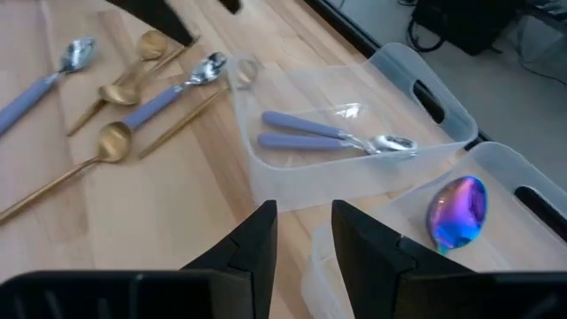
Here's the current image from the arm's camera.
Camera's-eye view: which sideways move, left or right, would carry the gripper clear of the gold spoon at pixel [115, 136]?
right
If only the left half of the picture were blacked out, would the gold spoon at pixel [115, 136] be mostly blacked out too?
yes
If the silver spoon at pixel [77, 57] switched sides relative to the gripper, would it end up on the camera's left?
no
